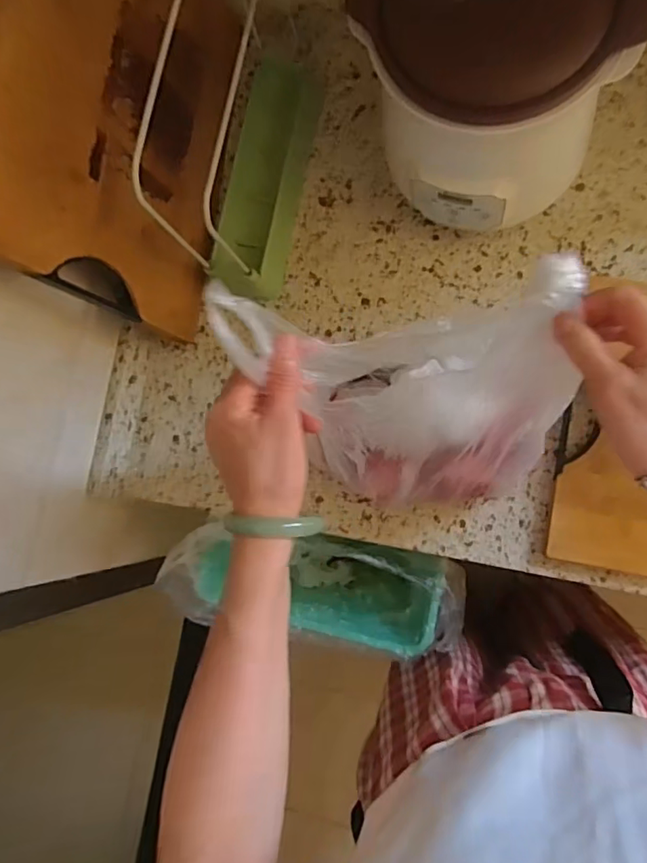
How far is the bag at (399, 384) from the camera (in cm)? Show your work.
Edges: (207, 320), (586, 289)
Actual span ≈ 29.5 cm
Apparent span = sqrt((586 - 207)^2 + (320 - 289)^2) = 380 px
Focal length ≈ 540 px
Depth = focal length * actual span / apparent span = 540 * 29.5 / 380 = 41.9 cm
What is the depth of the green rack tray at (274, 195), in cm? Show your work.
Edges: (292, 63), (240, 295)
Actual span ≈ 27.3 cm
Apparent span = sqrt((292 - 240)^2 + (295 - 63)^2) = 238 px
Depth = focal length * actual span / apparent span = 540 * 27.3 / 238 = 61.9 cm
